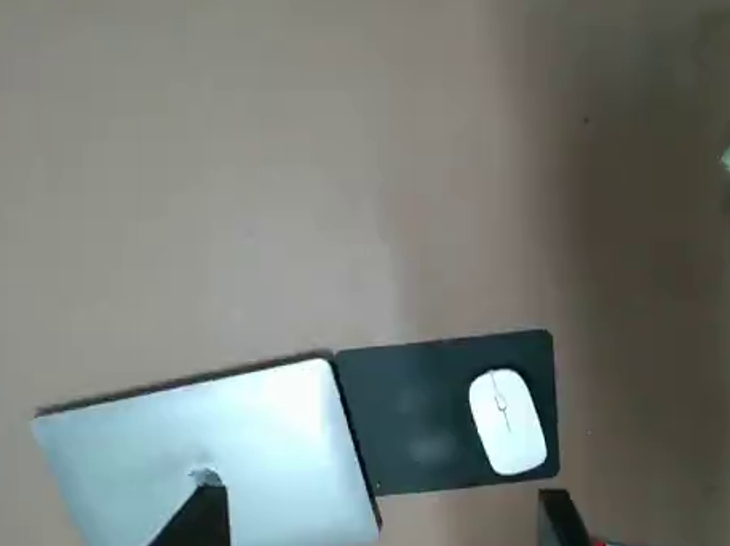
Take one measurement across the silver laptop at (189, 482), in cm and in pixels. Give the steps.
Physical span ≈ 30.2 cm
Edges: (69, 507), (353, 448)
Span in the image = √((353 - 69)² + (507 - 448)²) = 290 px
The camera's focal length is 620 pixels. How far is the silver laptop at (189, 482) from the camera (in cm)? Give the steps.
Distance = focal length × physical span / span in the image = 620 × 30.2 / 290 = 64.6 cm
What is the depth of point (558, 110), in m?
0.528
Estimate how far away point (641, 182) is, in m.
0.547
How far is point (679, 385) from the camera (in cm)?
60.5
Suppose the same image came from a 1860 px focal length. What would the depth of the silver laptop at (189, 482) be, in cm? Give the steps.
Distance = focal length × physical span / span in the image = 1860 × 30.2 / 290 = 193.7 cm
